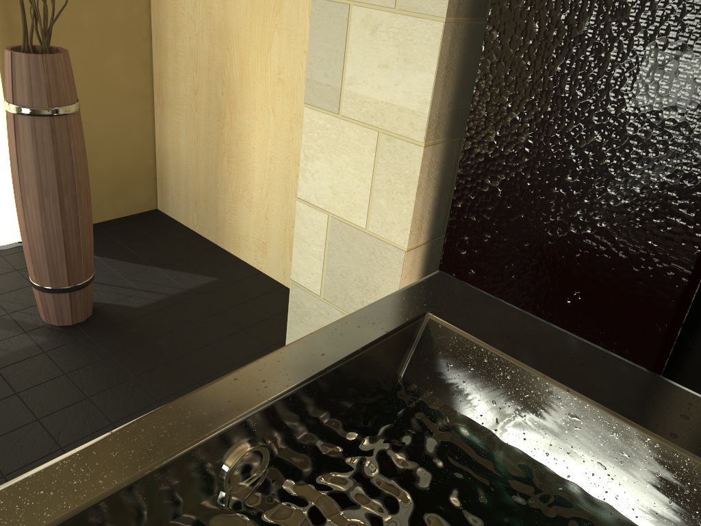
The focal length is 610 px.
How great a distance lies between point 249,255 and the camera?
282 cm

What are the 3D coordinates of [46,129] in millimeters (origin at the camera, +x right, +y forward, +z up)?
(-958, 1916, 393)

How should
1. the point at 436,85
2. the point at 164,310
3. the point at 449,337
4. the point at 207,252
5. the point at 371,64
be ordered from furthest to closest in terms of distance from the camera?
the point at 207,252 → the point at 164,310 → the point at 371,64 → the point at 436,85 → the point at 449,337

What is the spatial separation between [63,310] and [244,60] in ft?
3.95

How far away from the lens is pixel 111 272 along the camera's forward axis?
2.63 m

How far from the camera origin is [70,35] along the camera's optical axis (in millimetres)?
2620

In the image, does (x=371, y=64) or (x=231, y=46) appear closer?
(x=371, y=64)

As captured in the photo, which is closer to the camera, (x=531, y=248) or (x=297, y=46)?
(x=531, y=248)

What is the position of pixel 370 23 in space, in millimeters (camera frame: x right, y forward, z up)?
(53, 1608, 609)

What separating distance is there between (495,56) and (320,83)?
57 cm

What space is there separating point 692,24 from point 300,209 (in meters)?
1.21

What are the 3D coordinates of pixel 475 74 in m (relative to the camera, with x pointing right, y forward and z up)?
(0.34, 1.65, 0.49)

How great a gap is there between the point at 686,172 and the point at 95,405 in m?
1.75

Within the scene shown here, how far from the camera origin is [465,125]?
5.62 feet

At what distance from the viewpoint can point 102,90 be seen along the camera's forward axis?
2816 millimetres

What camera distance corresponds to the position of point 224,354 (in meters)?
2.21

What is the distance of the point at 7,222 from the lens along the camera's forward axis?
2.69 metres

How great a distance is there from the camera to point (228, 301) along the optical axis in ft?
8.31

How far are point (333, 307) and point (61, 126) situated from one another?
1050 millimetres

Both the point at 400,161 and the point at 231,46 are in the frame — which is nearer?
the point at 400,161

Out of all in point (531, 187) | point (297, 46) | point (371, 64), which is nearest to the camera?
point (531, 187)

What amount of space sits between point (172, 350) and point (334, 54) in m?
1.19

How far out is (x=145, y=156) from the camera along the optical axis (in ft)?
10.2
